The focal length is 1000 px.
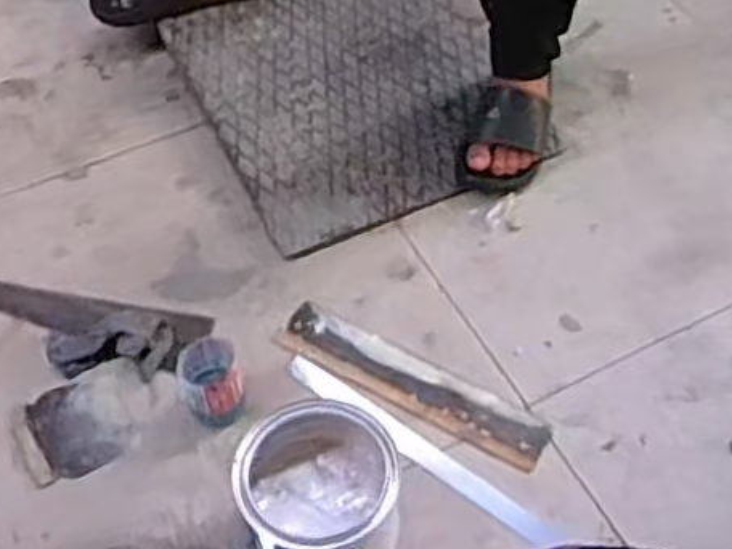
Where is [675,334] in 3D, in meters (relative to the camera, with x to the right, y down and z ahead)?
(0.347, 0.067, 1.122)

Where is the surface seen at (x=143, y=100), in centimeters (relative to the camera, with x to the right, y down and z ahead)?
(-30.6, -24.1, 138.9)

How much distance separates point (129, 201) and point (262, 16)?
0.347 metres

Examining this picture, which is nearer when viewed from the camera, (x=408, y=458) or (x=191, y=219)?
(x=408, y=458)

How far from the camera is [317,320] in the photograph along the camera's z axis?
1.162m

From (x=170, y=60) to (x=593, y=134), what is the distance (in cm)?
59.7

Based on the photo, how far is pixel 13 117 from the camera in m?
1.370

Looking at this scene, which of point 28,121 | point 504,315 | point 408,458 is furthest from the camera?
point 28,121

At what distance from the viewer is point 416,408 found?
1.087 meters

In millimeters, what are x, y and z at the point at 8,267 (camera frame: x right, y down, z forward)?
(-430, -9, 1218)

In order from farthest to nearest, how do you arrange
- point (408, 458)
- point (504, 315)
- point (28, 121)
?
point (28, 121) > point (504, 315) > point (408, 458)

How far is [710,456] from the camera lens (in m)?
1.043

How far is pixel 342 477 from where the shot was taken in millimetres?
974

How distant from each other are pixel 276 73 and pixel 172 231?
0.284 m

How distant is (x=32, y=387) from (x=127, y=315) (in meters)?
0.130

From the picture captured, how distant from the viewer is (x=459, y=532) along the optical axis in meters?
1.002

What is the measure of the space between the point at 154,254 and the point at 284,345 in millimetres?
205

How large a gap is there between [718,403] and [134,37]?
3.059 ft

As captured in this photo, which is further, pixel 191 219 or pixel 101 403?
pixel 191 219

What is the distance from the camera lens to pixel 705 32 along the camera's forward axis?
144.8cm

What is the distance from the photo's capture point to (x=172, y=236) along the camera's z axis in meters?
1.228

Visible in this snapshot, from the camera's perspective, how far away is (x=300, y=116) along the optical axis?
4.356ft

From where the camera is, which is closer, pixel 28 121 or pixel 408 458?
pixel 408 458
